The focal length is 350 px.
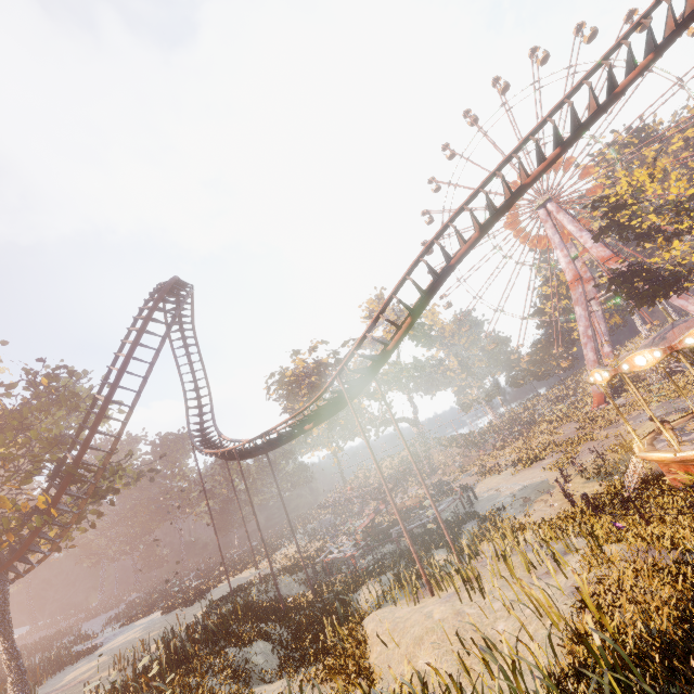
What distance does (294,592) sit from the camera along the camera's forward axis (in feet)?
76.5

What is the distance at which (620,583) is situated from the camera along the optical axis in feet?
27.3

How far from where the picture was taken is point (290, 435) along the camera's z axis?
20.9 m

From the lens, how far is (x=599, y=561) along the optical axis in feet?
29.0

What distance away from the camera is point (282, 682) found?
11250 millimetres

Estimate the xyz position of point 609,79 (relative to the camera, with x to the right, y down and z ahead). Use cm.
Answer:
(1025, -1042, 1353)

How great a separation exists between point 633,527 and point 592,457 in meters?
10.9

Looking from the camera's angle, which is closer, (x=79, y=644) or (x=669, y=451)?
(x=669, y=451)

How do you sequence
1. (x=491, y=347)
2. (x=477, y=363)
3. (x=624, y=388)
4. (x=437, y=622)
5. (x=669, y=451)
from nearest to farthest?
(x=437, y=622), (x=669, y=451), (x=624, y=388), (x=491, y=347), (x=477, y=363)

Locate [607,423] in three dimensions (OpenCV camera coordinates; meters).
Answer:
(25.04, 7.34, 33.31)

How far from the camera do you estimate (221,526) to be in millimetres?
60062

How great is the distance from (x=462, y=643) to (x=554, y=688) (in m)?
5.23

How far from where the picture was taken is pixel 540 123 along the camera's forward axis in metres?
13.7

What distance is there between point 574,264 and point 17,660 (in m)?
61.2

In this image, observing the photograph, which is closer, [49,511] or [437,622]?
[437,622]

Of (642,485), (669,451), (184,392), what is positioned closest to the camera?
(669,451)

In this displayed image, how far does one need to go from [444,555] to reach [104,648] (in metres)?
29.4

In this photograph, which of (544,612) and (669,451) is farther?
(669,451)

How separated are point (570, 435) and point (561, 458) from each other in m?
10.4

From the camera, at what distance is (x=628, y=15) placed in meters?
40.6

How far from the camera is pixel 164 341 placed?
2173 centimetres

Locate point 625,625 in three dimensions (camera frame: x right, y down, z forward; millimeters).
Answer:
(5677, 5677, 7082)

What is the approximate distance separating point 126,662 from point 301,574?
11.3 metres
